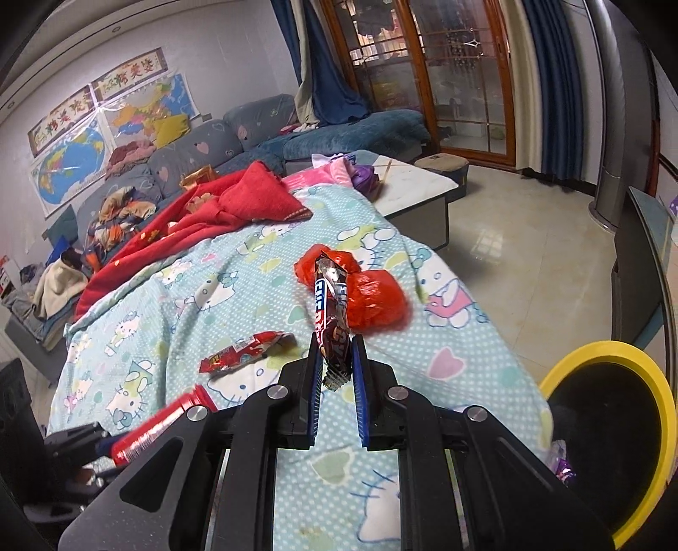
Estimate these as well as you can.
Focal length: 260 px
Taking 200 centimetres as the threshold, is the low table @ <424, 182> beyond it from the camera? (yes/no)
no
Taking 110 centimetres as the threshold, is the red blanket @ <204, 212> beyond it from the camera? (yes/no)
no
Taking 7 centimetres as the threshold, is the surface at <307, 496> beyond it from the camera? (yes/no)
yes
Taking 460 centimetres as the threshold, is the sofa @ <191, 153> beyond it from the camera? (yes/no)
no
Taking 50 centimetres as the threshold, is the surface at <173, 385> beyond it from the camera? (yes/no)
no
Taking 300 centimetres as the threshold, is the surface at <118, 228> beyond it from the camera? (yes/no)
no
